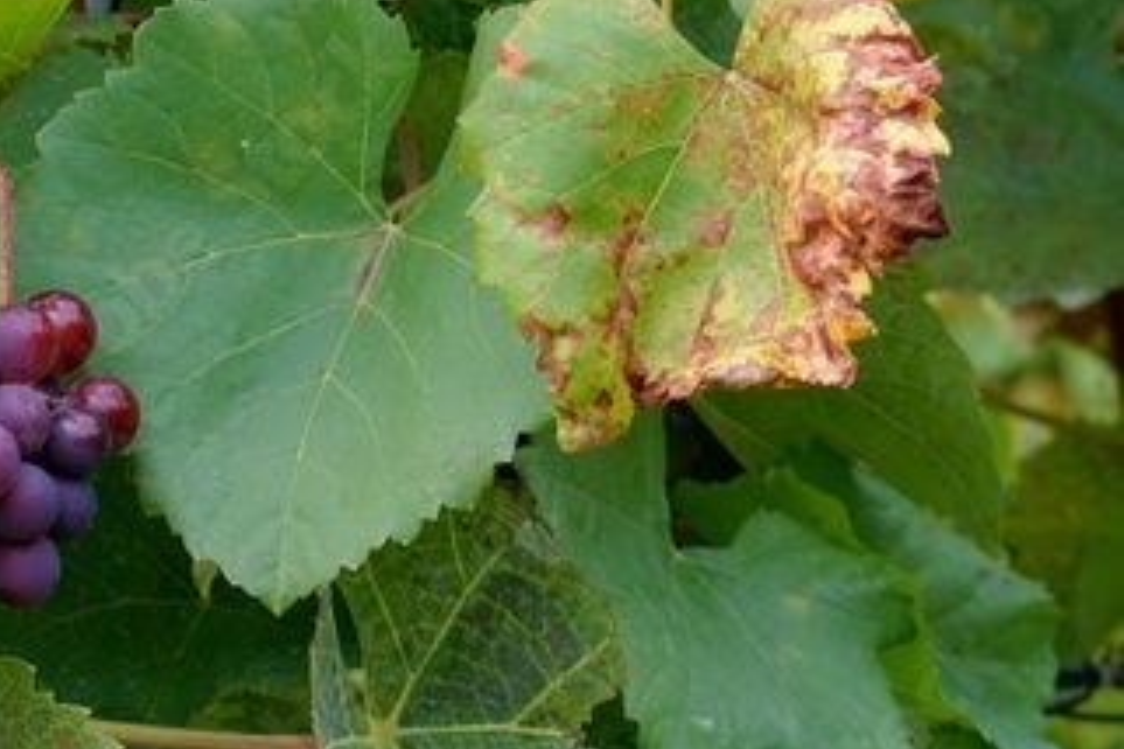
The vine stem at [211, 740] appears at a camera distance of 772 mm.
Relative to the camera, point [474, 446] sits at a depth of 739 mm.
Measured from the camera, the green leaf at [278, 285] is 772 mm away.
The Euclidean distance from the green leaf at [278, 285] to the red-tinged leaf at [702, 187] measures 100 mm.
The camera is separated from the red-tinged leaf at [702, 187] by 718 mm.
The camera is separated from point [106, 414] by 735 mm.
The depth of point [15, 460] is 711 mm.
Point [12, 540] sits 725 mm from the camera.
